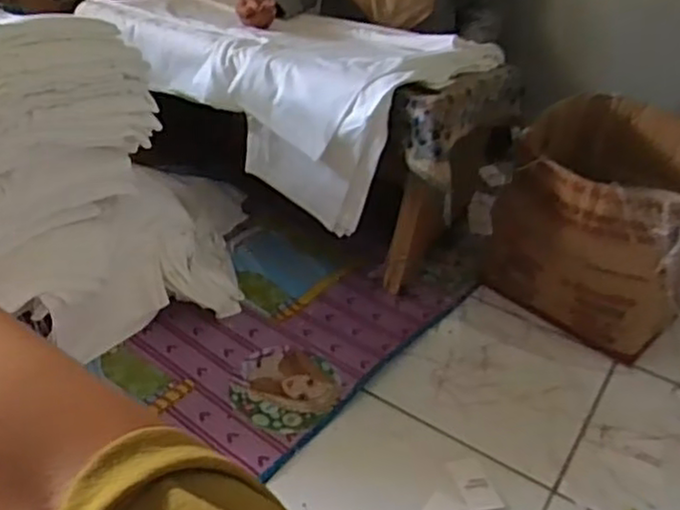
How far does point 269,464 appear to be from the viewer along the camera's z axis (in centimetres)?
89.5

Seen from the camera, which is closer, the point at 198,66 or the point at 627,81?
the point at 198,66

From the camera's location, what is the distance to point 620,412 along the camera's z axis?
1.030 meters

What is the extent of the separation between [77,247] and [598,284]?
0.762 metres

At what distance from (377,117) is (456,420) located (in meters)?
0.446

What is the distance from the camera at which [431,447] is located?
3.106ft

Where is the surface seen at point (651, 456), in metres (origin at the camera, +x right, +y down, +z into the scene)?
(0.419, 0.273, 0.988)

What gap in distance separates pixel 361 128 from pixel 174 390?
0.470 meters

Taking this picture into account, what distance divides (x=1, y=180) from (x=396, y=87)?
21.77 inches

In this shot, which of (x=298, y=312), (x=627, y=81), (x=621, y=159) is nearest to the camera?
(x=298, y=312)

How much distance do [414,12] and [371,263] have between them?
24.55 inches

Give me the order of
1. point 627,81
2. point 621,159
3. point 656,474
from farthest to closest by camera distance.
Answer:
point 627,81 > point 621,159 > point 656,474

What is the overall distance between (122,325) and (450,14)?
3.491 ft

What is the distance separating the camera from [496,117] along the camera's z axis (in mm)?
1324

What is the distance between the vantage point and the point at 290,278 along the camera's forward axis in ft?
3.982

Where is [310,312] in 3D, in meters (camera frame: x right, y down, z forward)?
(-0.050, 0.096, 1.137)

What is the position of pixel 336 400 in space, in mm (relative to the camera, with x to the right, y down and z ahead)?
(-7, 210, 994)

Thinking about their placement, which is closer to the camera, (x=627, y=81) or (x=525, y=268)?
(x=525, y=268)

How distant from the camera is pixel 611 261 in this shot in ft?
3.397

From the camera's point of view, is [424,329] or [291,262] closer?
[424,329]

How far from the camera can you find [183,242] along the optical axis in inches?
43.43

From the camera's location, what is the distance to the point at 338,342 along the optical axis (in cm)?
108.0

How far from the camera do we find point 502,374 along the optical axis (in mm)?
1070
